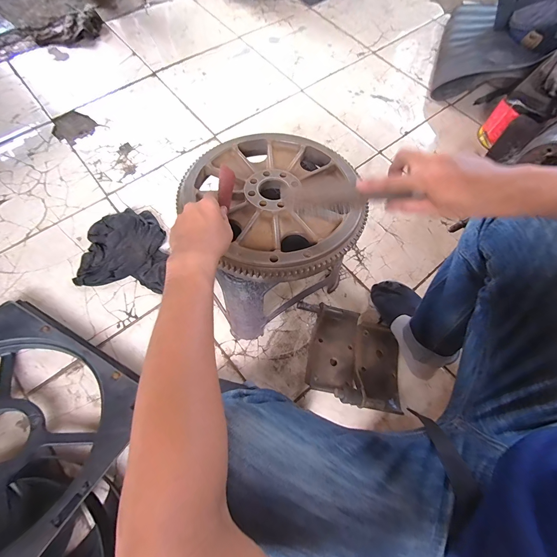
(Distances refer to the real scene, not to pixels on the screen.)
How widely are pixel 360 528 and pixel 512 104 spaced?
1.221 m

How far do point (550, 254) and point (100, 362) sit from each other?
829 millimetres

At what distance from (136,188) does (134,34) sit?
2.504 feet

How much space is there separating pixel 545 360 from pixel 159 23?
1.687m

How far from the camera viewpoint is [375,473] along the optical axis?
0.897 feet

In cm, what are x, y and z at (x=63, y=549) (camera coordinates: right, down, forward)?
(-37.7, 47.5, 51.0)

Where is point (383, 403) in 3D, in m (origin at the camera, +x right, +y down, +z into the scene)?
(0.230, 0.275, 0.636)

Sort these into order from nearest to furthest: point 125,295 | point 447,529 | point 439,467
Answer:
1. point 447,529
2. point 439,467
3. point 125,295

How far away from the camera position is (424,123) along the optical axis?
1072 millimetres

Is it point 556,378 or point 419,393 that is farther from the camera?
point 419,393

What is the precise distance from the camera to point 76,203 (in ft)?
2.867

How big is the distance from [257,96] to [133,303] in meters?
0.865

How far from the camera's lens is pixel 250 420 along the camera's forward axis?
0.769 feet

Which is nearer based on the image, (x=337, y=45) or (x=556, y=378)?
(x=556, y=378)

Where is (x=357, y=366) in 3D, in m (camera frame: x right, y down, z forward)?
(0.188, 0.212, 0.694)

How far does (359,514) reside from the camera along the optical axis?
23.6cm

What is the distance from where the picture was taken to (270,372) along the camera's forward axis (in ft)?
2.298

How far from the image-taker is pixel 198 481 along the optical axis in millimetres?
180

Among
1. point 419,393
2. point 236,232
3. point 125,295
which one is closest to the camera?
point 236,232

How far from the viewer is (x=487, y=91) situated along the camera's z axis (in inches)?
47.21

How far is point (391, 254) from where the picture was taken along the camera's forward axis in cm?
84.8

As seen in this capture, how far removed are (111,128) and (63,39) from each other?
19.44 inches

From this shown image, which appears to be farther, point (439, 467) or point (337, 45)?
point (337, 45)
